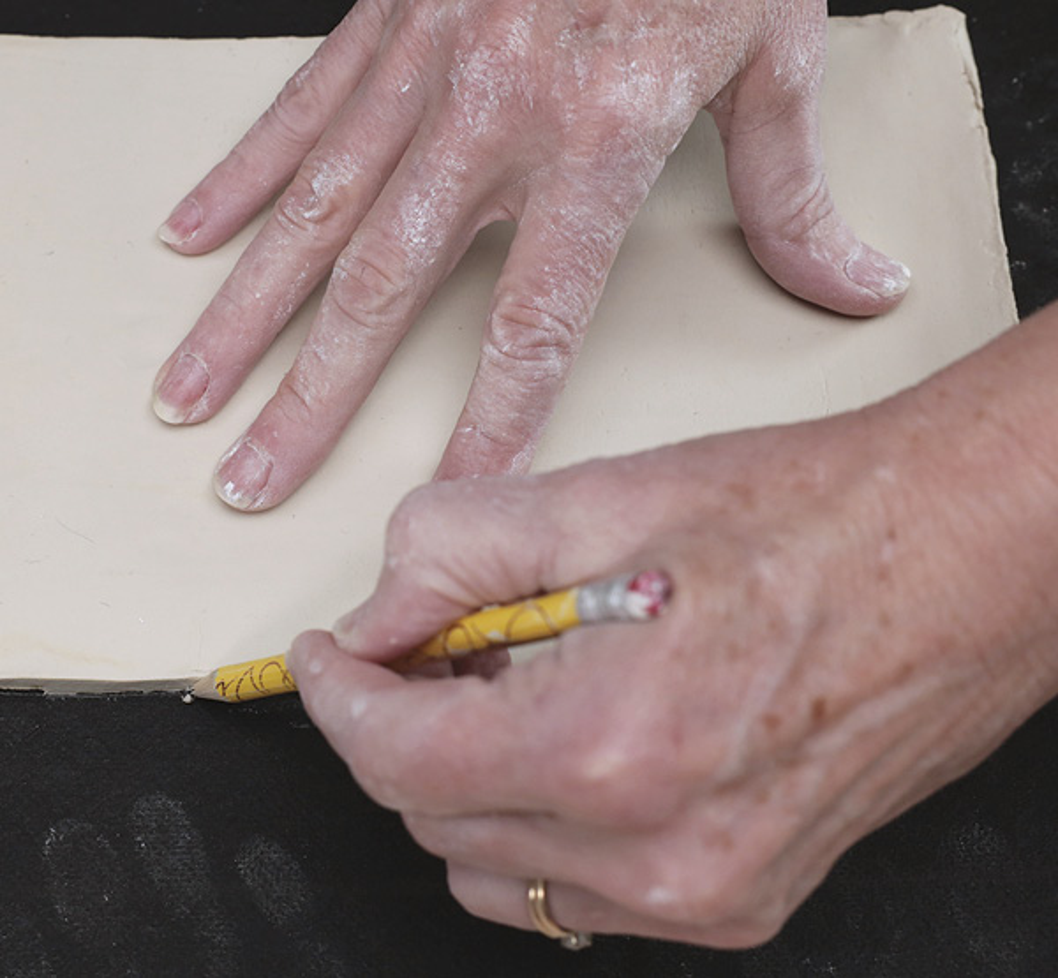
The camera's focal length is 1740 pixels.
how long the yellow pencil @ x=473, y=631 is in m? about 0.100 metres
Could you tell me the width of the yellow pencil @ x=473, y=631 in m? about 0.007 metres
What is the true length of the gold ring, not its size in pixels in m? about 0.018 metres
